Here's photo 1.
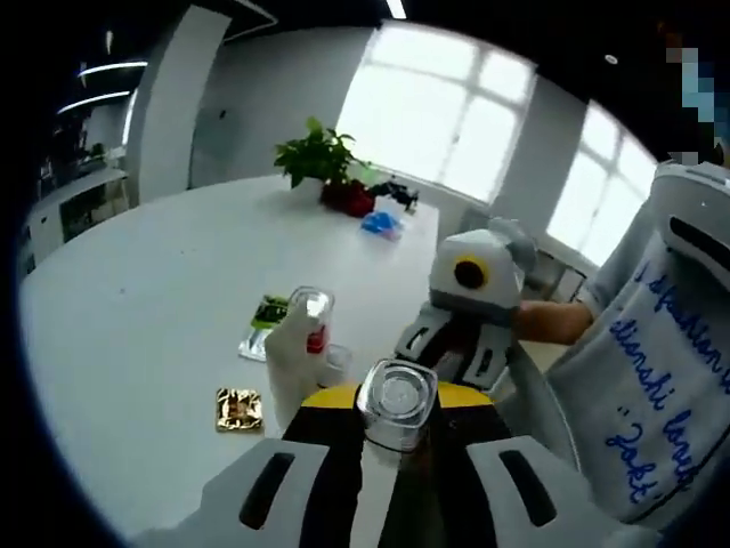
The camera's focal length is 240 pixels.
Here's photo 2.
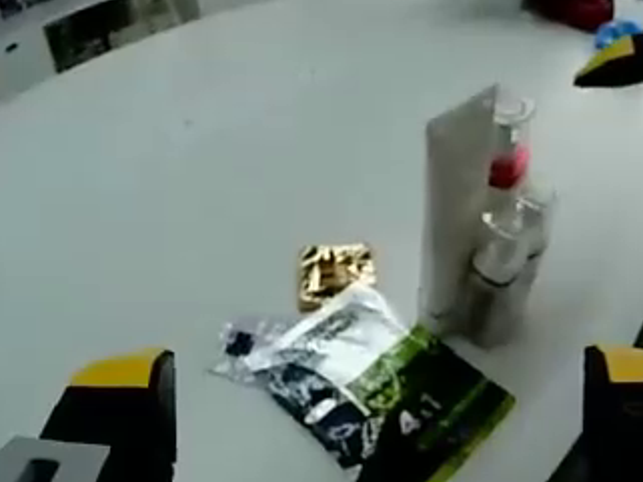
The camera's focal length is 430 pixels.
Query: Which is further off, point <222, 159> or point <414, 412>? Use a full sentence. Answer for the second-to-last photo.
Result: Between point <222, 159> and point <414, 412>, the greater distance from the camera belongs to point <222, 159>.
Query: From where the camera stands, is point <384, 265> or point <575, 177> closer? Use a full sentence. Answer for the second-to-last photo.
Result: Between point <384, 265> and point <575, 177>, the one more in the foreground is point <384, 265>.
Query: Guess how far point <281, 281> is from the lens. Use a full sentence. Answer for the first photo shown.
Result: Looking through the camera, point <281, 281> is about 47.6 cm away.
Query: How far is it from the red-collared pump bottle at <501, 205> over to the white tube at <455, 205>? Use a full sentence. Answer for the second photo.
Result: The distance of the red-collared pump bottle at <501, 205> from the white tube at <455, 205> is about 4.3 cm.
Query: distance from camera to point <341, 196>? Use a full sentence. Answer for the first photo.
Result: The estimated depth of point <341, 196> from the camera is 100.3 cm.
